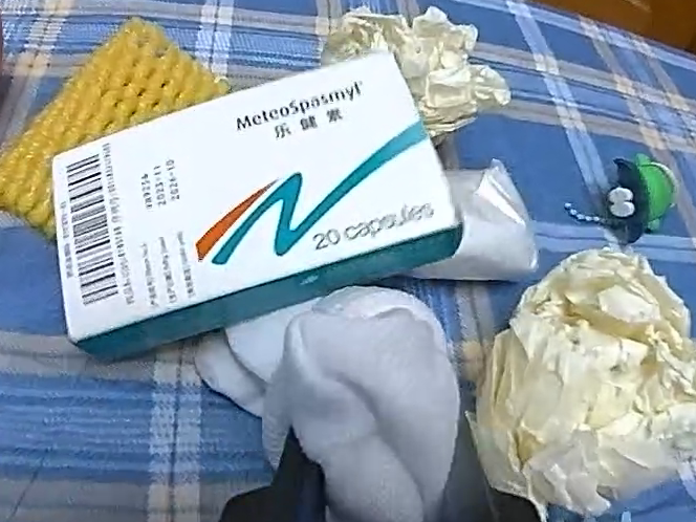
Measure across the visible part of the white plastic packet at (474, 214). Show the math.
Actual size ≈ 3.2 cm
Edges: (474, 170), (474, 280)
Size in the image = 280 − 170 = 110 px
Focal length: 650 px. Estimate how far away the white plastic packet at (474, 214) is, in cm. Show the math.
Distance from the camera = focal length × actual size ÷ size in the image = 650 × 3.2 ÷ 110 = 18.9 cm
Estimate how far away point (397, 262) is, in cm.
13.7
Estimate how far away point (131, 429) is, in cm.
14.0
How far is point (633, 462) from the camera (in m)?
0.14
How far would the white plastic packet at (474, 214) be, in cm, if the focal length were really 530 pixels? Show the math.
Distance from the camera = focal length × actual size ÷ size in the image = 530 × 3.2 ÷ 110 = 15.4 cm
